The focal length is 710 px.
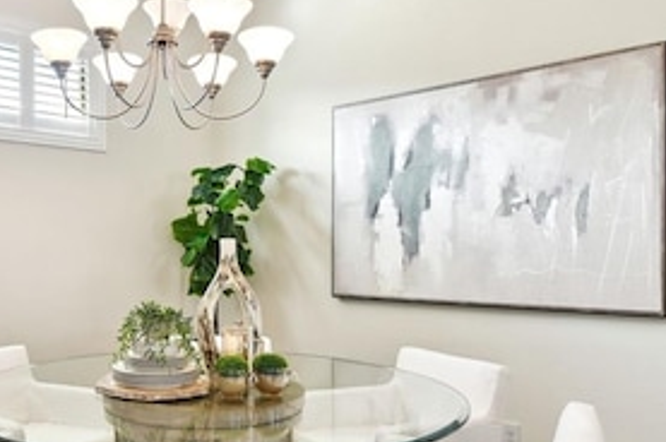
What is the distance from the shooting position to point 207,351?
2337 mm

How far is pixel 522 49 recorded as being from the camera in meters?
3.51

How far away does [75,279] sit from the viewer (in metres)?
3.79

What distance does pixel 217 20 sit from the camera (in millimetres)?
2188

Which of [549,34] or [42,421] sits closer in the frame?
[42,421]

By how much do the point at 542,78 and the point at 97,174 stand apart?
2307 millimetres

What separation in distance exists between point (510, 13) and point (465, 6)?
0.78 ft

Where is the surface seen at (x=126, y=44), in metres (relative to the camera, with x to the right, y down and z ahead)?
(-1.25, -1.06, 4.16)

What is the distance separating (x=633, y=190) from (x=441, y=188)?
2.73ft

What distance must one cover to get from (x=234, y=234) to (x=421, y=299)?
3.86 ft

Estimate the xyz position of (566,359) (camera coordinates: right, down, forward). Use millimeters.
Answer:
(969, 606, 3366)

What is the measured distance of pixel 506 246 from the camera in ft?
11.4

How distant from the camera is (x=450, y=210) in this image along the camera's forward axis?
3.64 meters

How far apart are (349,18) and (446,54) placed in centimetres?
65

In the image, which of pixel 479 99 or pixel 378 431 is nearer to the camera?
pixel 378 431

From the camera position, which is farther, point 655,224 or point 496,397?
point 655,224

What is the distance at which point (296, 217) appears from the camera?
4.29 meters

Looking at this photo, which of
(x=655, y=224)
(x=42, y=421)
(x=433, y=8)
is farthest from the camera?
(x=433, y=8)

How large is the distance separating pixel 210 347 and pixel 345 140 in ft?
6.47

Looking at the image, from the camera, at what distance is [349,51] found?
13.4ft

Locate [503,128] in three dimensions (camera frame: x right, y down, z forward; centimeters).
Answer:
(73, -42, 350)

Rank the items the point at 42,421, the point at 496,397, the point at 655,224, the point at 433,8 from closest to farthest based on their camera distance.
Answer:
the point at 42,421, the point at 496,397, the point at 655,224, the point at 433,8

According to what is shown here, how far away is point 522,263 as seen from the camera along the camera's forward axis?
344 cm
